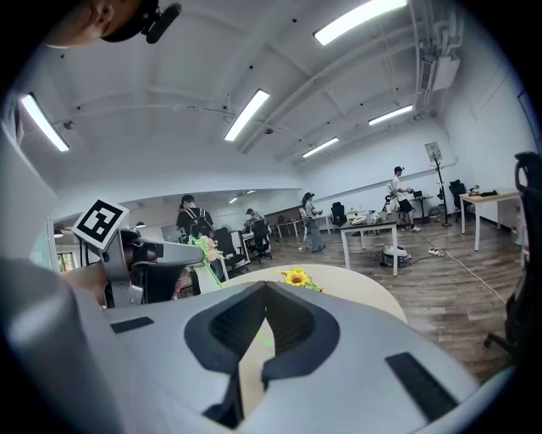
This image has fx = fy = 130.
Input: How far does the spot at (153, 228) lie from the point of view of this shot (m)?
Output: approx. 3.67 m
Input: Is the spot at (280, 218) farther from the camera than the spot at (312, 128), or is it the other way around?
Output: the spot at (280, 218)
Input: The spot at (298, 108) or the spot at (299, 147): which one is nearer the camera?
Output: the spot at (298, 108)
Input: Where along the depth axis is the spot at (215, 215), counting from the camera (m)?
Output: approx. 4.54 m
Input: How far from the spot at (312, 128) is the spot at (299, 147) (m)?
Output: approx. 0.80 m
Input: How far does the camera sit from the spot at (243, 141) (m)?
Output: approx. 3.29 m
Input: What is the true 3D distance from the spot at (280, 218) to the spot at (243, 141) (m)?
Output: approx. 3.58 m
